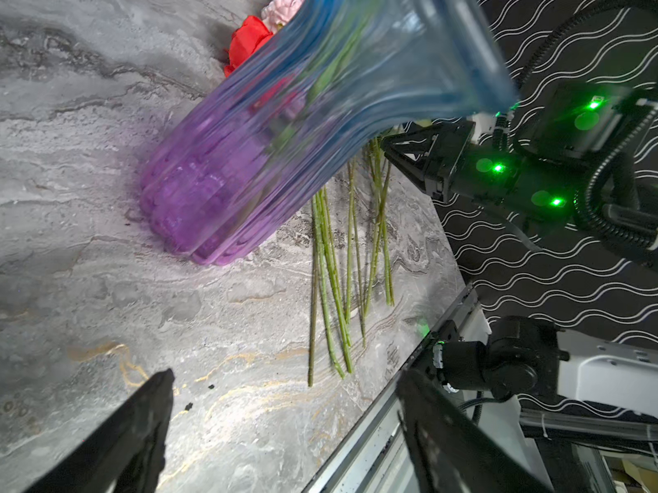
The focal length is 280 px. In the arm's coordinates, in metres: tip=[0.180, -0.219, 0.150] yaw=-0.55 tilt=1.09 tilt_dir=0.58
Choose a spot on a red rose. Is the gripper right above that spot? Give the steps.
Red rose: pixel (252, 35)
Spot straight below the gripper: (161, 384)
Gap right in the image ≈ 0.016 m
Gap up in the image ≈ 0.323 m
Image right, in the arm's axes = (cos(yaw), sin(yaw)) = (cos(-0.55), sin(-0.55)) = (0.853, -0.523)
Image up, in the arm's axes = (-sin(yaw), cos(yaw)) = (0.523, 0.853)
Move = gap right × image right + gap up × image up = 0.016 × (0.853, -0.523) + 0.323 × (0.523, 0.853) = (0.183, 0.267) m
Target = tip + move = (0.180, -0.219) + (0.183, 0.267) = (0.363, 0.048) m
Length of the move = √(0.183² + 0.267²) = 0.324 m
Lined up (within 0.02 m)? 0.324 ≥ 0.02, so no
